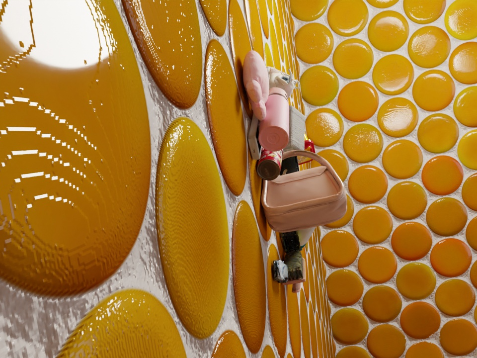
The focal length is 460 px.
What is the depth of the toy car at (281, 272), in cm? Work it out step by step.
Edge pixels: (280, 259), (280, 283)
True size parallel to the image plane ≈ 5.6 cm
Size in pixels = 283 − 259 = 24 px
Depth = focal length × true size / size in pixels = 460 × 5.6 / 24 = 107.3 cm
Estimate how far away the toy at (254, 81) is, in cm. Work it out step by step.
Edge pixels: (255, 51), (258, 119)
True size parallel to the image plane ≈ 14.9 cm
Size in pixels = √((258 − 255)² + (119 − 51)²) = 68 px
Depth = focal length × true size / size in pixels = 460 × 14.9 / 68 = 100.8 cm
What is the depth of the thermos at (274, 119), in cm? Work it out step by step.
Edge pixels: (275, 87), (273, 151)
True size parallel to the image plane ≈ 14.7 cm
Size in pixels = √((275 − 273)² + (151 − 87)²) = 64 px
Depth = focal length × true size / size in pixels = 460 × 14.7 / 64 = 105.7 cm
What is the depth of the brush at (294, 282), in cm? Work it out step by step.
Edge pixels: (298, 250), (293, 292)
True size parallel to the image plane ≈ 11.4 cm
Size in pixels = √((298 − 293)² + (292 − 250)²) = 42 px
Depth = focal length × true size / size in pixels = 460 × 11.4 / 42 = 124.9 cm
